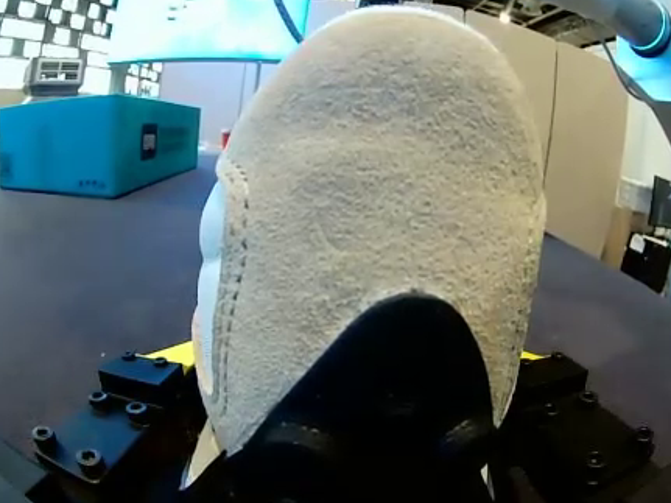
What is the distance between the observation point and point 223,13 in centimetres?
120.3

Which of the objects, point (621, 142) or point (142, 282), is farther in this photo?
point (621, 142)

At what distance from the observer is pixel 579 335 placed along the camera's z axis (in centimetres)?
17.2

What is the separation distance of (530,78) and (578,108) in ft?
1.636

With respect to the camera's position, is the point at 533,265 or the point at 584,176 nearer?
the point at 533,265

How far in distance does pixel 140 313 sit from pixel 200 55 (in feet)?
5.090

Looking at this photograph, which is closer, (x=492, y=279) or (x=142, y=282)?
(x=492, y=279)

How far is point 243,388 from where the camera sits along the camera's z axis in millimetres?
57

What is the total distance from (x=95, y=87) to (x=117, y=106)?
3299mm

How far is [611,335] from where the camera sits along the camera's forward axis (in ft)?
0.552

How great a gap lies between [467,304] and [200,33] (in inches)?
66.87

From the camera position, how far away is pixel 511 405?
0.211 ft

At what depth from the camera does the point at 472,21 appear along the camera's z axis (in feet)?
5.696

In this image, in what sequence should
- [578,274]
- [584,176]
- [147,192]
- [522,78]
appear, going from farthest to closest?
[584,176]
[522,78]
[147,192]
[578,274]

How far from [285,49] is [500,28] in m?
1.605

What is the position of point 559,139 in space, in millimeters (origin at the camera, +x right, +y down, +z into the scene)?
(1708, -807, 1974)

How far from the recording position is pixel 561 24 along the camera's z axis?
3.184 metres

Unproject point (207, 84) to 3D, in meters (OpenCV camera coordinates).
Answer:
(-0.992, -1.243, 2.146)

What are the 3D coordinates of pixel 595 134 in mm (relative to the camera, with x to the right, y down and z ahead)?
(2089, -870, 1906)

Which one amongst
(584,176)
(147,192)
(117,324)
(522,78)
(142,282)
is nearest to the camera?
(117,324)

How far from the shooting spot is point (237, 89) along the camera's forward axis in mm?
2163

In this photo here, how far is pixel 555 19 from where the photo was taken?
326.2cm

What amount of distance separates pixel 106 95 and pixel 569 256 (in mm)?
624
